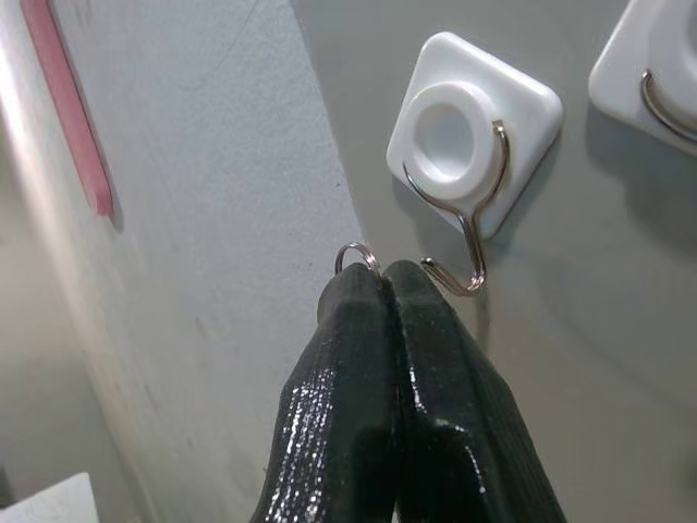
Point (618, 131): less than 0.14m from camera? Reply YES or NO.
YES

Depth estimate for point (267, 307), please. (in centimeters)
roughly 25cm

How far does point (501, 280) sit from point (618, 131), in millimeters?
roughly 45mm

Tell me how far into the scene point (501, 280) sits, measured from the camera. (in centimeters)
roughly 12cm

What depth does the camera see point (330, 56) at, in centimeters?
roughly 15cm

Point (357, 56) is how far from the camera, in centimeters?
roughly 14cm

